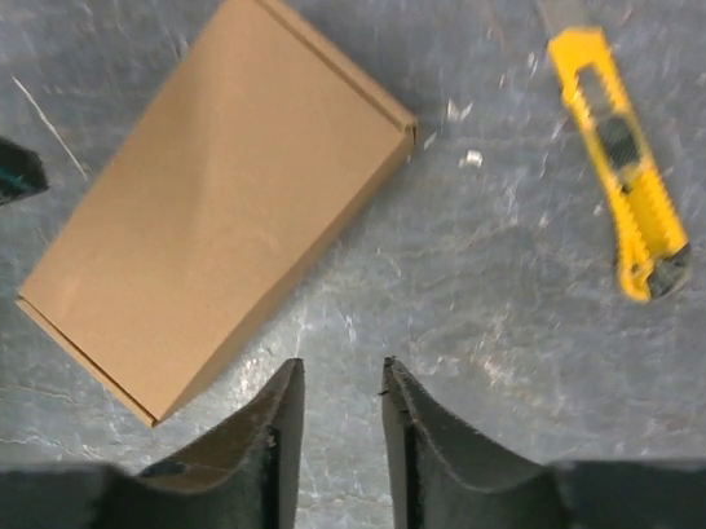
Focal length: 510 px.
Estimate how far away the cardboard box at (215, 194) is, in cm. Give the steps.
Real size ≈ 18.0 cm
Edges: (75, 357), (339, 52)
Apparent size = √((339 − 75)² + (357 − 52)²) = 403 px
Distance = focal length × real size ÷ apparent size = 510 × 18.0 ÷ 403 = 22.8 cm
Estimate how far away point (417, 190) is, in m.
0.25
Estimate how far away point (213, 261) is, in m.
0.22
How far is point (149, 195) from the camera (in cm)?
22.1
